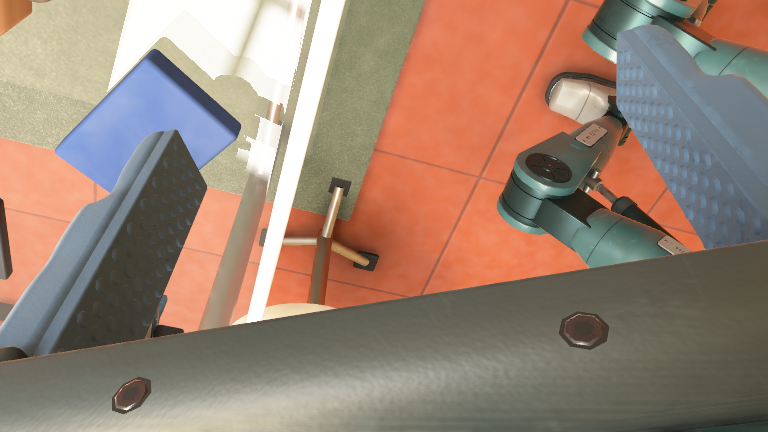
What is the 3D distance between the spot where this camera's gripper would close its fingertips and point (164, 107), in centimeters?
35.5

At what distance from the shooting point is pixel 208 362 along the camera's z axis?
68 mm

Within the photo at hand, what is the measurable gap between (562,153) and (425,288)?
0.797m

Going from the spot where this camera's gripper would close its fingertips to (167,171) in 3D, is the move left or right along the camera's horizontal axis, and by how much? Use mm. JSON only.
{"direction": "left", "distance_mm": 56}

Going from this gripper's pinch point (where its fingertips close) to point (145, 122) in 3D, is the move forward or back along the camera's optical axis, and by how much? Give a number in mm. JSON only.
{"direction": "forward", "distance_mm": 313}

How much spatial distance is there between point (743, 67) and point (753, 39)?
684 millimetres

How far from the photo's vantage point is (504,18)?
1177 millimetres

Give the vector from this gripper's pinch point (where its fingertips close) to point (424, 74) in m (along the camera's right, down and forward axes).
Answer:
(0.085, -0.278, 1.104)

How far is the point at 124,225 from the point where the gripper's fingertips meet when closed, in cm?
6.9

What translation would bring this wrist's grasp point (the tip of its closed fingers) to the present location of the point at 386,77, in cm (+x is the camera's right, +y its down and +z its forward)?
(0.3, -26.9, 109.4)

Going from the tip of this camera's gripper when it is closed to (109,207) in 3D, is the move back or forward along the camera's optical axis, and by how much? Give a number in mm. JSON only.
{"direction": "back", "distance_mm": 24}

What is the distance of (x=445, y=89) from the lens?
1.276 m

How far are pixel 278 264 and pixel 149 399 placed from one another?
157.1cm

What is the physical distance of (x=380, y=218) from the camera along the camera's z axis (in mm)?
1505

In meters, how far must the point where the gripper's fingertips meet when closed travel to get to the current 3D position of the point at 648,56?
0.061

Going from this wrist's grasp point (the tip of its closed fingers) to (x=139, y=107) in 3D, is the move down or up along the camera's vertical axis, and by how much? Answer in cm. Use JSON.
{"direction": "up", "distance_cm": 5.9}

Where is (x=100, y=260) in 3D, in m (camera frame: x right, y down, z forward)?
(-0.055, 0.009, 0.114)

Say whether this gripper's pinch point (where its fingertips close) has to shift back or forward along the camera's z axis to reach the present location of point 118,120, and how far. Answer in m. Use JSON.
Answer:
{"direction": "forward", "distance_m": 0.312}

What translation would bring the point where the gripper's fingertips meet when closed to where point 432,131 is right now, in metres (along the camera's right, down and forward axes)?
(0.109, -0.169, 1.192)

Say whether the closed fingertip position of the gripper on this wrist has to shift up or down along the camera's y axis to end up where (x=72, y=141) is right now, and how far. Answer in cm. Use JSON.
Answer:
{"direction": "up", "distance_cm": 3.5}
